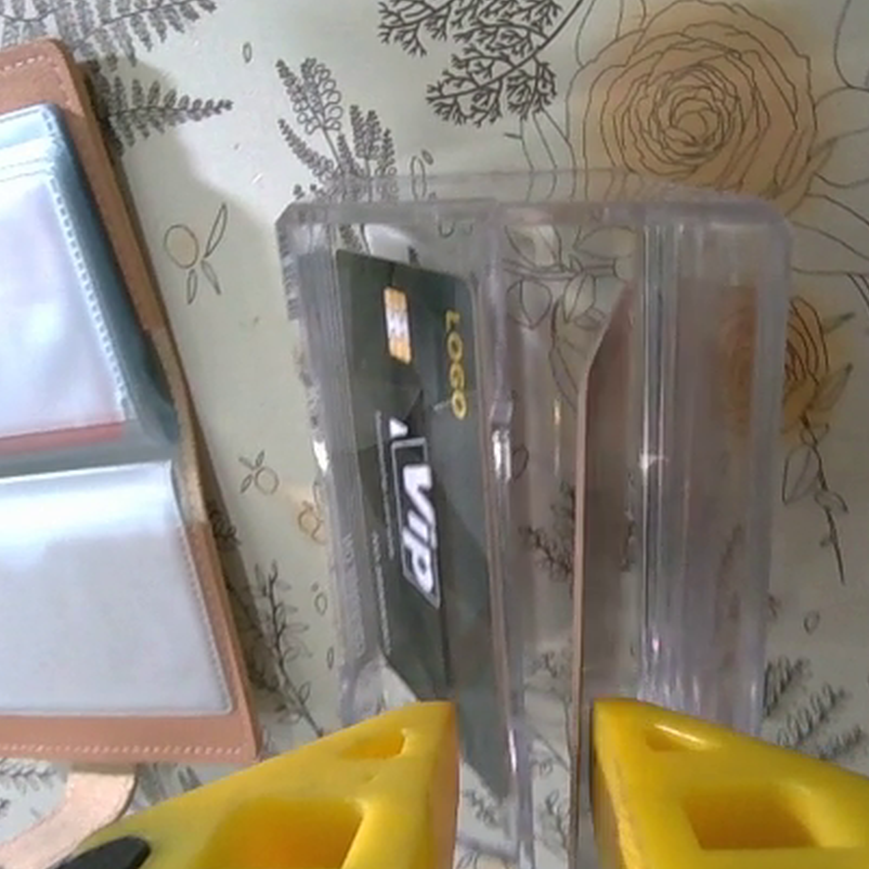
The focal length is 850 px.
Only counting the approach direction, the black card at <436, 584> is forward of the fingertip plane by 0.053 m.
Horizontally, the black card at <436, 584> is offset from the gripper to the left.
